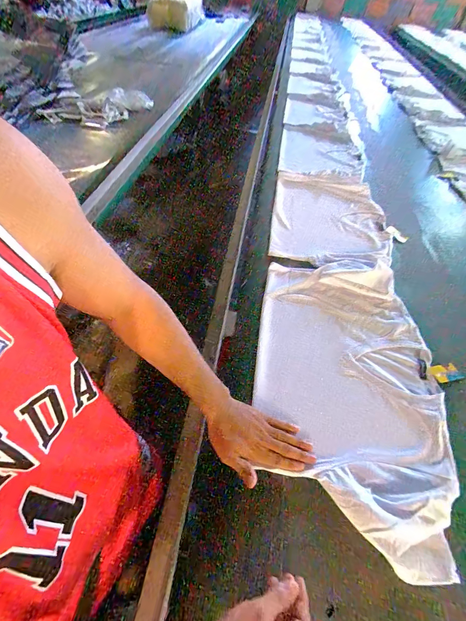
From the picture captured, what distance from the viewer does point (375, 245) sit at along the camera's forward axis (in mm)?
936

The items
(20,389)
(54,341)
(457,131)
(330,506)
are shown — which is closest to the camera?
(20,389)

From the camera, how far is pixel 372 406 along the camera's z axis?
599 millimetres

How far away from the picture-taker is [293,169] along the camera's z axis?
126.3 centimetres

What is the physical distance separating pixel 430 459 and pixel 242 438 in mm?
332

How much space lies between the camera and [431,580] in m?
0.419

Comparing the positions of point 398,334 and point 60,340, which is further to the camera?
point 398,334

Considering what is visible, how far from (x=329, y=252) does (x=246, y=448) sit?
61.9cm

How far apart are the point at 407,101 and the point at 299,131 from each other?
109.8 centimetres

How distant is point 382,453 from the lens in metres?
0.537

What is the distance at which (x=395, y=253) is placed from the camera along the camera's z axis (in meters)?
0.995

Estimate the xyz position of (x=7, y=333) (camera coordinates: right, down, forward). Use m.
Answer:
(-0.148, 0.015, 0.200)

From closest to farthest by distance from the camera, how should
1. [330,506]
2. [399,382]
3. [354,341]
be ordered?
[330,506]
[399,382]
[354,341]

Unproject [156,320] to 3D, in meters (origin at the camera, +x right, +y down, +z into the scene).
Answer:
(-0.120, 0.015, 0.476)

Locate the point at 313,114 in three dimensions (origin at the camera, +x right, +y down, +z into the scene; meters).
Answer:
(0.510, -1.237, 1.916)

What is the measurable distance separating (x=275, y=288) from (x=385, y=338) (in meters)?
0.285

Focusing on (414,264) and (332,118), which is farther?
(332,118)

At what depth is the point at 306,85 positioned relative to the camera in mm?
1985

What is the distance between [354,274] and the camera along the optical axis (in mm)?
811

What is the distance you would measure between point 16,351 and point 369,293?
76.7 cm

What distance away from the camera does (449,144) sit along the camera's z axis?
1.523 meters

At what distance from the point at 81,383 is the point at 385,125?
1996mm

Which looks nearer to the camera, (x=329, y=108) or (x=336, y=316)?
(x=336, y=316)
